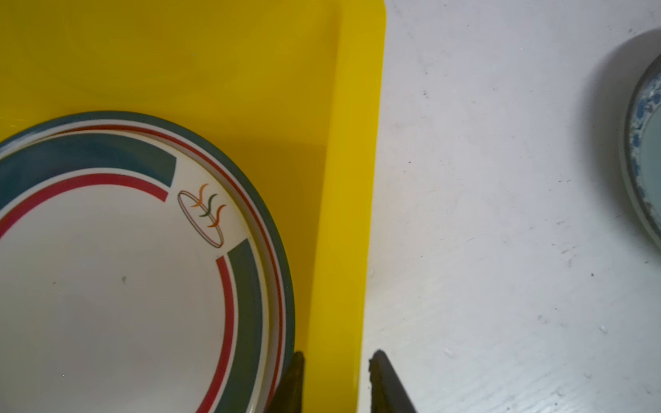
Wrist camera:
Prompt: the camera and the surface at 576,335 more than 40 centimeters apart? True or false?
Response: False

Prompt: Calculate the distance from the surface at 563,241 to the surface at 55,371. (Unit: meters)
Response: Approximately 0.279 meters.

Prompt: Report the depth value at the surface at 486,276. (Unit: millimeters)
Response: Its depth is about 152 millimeters.

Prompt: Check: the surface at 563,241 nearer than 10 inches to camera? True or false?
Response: True

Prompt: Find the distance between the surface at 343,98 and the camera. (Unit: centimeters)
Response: I'd say 8.0 centimeters.

